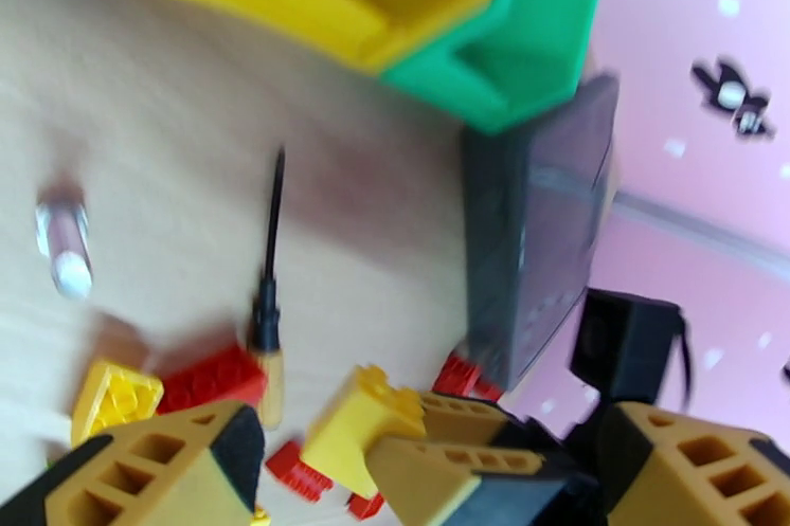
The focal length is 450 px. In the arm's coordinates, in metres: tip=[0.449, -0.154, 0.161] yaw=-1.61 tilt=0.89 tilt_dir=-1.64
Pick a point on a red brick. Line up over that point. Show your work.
Red brick: pixel (212, 375)
Spot straight below the gripper: (167, 221)
Gap right in the image ≈ -0.009 m, after correcting for the viewing angle (in raw pixels, the point is right of the landing spot)
Gap up in the image ≈ -0.082 m
Image right, in the arm's axes = (cos(yaw), sin(yaw)) = (cos(-1.61), sin(-1.61)) = (-0.039, -0.999)
Image up, in the arm's axes = (-sin(yaw), cos(yaw)) = (0.999, -0.039)
Move = gap right × image right + gap up × image up = -0.009 × (-0.039, -0.999) + (-0.082) × (0.999, -0.039) = (-0.082, 0.012) m
New position = tip + move = (0.449, -0.154) + (-0.082, 0.012) = (0.367, -0.142) m
Length of the move = √((-0.082)² + 0.012²) = 0.083 m
Lined up already (within 0.02 m)? 0.083 ≥ 0.02, so no
